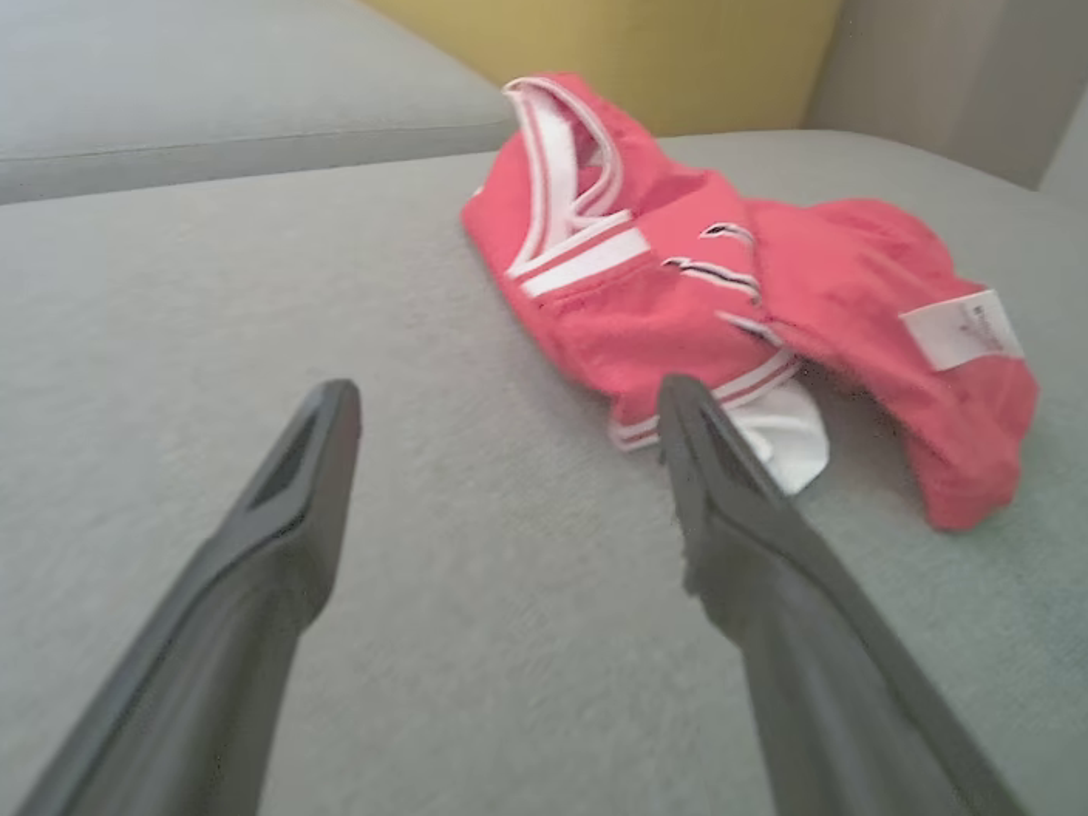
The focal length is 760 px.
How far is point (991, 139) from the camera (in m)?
0.794
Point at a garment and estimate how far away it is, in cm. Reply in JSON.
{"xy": [663, 274], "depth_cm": 27.0}
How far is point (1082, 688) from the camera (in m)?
0.237
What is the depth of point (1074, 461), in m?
0.313
